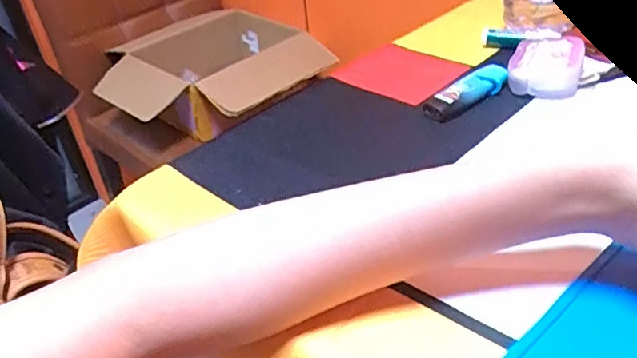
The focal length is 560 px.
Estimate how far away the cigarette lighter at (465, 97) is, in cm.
43.6
